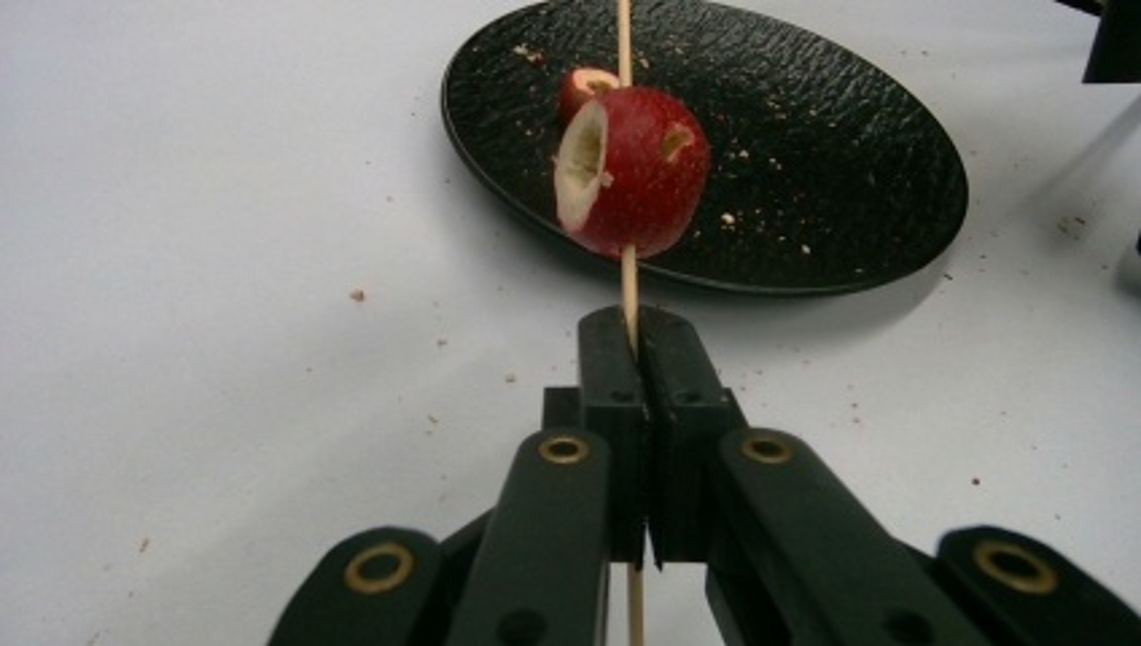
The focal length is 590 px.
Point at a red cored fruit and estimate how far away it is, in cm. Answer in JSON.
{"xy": [631, 165], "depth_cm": 8.4}
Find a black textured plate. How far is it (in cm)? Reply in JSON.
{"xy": [832, 200], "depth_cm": 22.4}
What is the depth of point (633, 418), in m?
0.078
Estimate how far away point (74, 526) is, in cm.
13.2
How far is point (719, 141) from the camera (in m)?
0.247
